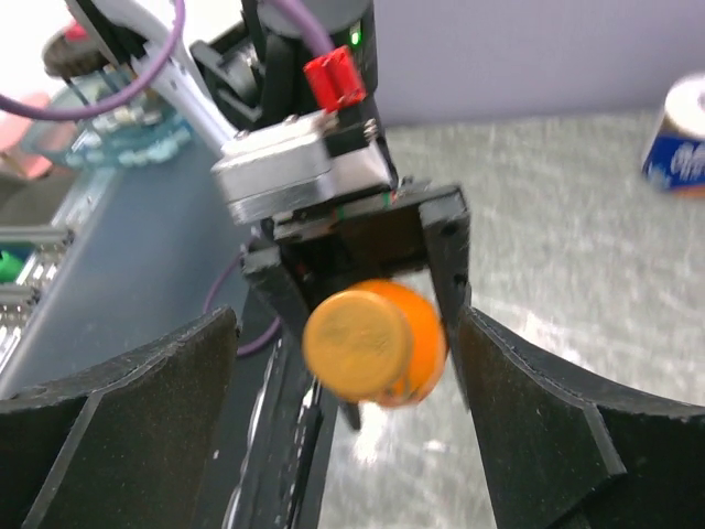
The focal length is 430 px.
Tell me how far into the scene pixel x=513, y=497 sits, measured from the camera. approx. 9.3 cm
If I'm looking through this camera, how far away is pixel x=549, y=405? approx. 7.5 cm
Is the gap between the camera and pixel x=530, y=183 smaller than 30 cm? no
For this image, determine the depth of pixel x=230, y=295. approx. 63.2 cm
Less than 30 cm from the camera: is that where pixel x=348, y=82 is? yes
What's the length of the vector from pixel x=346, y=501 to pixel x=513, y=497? approx. 42.0 cm
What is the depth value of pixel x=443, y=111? approx. 74.2 cm
